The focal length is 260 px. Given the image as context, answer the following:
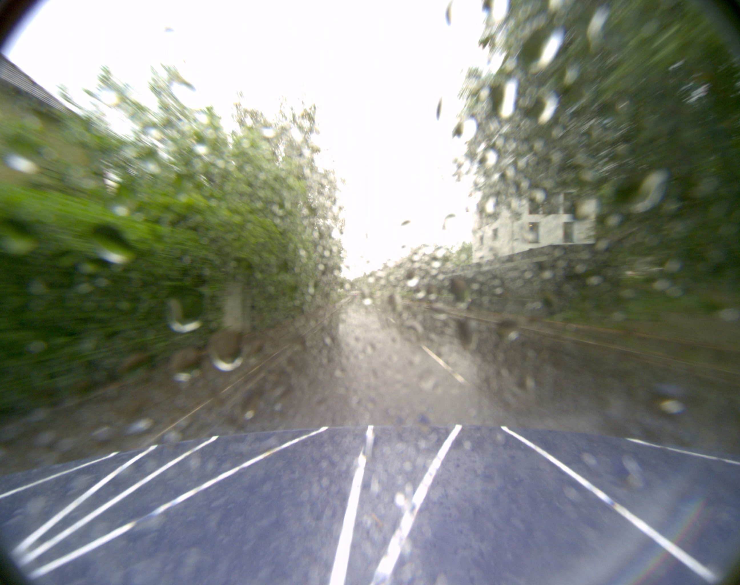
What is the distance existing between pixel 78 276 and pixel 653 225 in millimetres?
13440

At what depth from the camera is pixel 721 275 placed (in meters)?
6.39

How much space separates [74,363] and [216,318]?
3.43 meters

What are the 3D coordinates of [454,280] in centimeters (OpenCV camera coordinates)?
(690, -127, 2145)

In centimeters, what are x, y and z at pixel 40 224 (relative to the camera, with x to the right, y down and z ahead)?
(-403, -87, 316)

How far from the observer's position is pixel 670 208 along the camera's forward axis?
7.18 metres

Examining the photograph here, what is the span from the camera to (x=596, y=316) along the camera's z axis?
8981 mm

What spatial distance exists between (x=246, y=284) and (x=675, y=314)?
12.4 m

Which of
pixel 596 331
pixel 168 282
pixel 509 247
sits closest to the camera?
pixel 168 282

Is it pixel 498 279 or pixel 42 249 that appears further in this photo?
pixel 498 279

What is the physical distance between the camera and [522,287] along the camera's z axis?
12474 mm

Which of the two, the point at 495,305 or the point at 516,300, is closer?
the point at 516,300

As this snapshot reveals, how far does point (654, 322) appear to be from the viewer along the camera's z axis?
6612 mm

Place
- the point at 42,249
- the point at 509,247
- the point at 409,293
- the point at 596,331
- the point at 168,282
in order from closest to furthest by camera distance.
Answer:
the point at 42,249 < the point at 168,282 < the point at 596,331 < the point at 509,247 < the point at 409,293

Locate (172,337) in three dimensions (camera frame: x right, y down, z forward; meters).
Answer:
(-4.06, 0.85, 5.31)

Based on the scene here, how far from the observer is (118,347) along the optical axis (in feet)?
13.6

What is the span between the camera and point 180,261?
545 centimetres

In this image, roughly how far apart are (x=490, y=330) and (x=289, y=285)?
9.49 m

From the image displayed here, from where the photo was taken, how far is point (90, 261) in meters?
3.52

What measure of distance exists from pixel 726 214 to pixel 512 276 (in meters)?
6.97

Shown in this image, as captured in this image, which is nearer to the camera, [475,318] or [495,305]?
[475,318]

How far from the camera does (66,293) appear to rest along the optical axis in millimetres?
3436

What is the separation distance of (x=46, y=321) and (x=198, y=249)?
3.05 m
